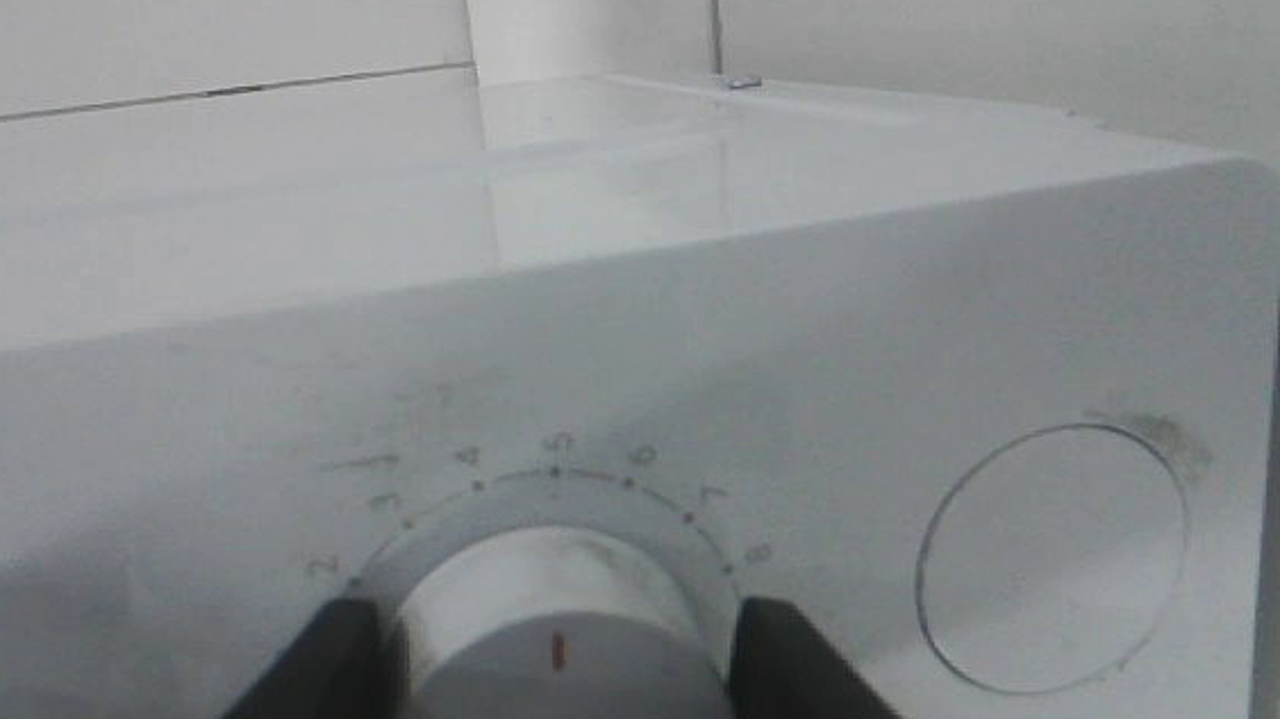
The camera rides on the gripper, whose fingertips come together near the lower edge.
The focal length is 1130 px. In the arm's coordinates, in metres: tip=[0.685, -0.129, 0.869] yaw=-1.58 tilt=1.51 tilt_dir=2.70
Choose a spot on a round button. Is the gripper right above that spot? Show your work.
Round button: at (1056, 544)
Where the gripper would land: (555, 696)
Gap right in the image ≈ -0.008 m, after correcting for the viewing angle (in raw pixels, the point is right of the landing spot)
Gap up in the image ≈ -0.003 m
Image right, in the arm's axes = (cos(yaw), sin(yaw)) = (cos(-1.58), sin(-1.58)) = (-0.009, -1.000)
Image up, in the arm's axes = (-sin(yaw), cos(yaw)) = (1.000, -0.009)
Move = gap right * image right + gap up * image up = -0.008 * (-0.009, -1.000) + (-0.003) * (1.000, -0.009) = (-0.003, 0.008) m
Target = tip + move = (0.685, -0.129) + (-0.003, 0.008) = (0.682, -0.121) m
Distance to move = sqrt((-0.003)^2 + 0.008^2) = 0.009 m
Lined up (within 0.02 m)? 0.009 < 0.02, so yes
